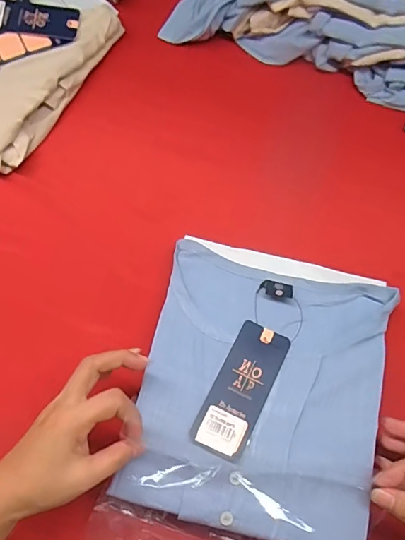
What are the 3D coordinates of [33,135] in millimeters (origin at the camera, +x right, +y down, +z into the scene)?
(-192, -148, 521)

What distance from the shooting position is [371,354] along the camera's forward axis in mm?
406

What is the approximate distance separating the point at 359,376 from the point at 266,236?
19.4 cm

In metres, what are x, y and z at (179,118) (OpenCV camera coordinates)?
(-0.029, -0.177, 0.566)

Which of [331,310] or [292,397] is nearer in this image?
[292,397]

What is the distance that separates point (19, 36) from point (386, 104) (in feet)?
1.429

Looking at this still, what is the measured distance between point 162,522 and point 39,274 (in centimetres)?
28.8

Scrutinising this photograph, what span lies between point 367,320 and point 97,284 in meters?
0.277

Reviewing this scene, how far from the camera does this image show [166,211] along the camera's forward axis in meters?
0.521

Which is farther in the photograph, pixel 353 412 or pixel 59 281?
pixel 59 281

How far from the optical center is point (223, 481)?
13.60 inches

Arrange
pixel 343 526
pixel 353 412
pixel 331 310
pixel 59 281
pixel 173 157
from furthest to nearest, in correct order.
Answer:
pixel 173 157, pixel 59 281, pixel 331 310, pixel 353 412, pixel 343 526

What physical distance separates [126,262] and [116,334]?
0.267ft

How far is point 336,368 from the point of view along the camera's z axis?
0.398 meters

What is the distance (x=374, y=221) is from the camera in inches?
20.64

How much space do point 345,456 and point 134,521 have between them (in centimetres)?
18.4

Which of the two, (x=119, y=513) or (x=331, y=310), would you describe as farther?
(x=331, y=310)

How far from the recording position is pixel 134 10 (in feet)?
1.993

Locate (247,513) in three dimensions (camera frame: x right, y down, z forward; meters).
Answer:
(0.036, 0.195, 0.338)

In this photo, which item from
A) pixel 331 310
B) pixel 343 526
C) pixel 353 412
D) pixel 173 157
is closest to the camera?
pixel 343 526

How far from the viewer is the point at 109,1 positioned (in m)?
0.592

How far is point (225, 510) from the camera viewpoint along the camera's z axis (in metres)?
0.338

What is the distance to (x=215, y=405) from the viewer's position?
1.227 ft
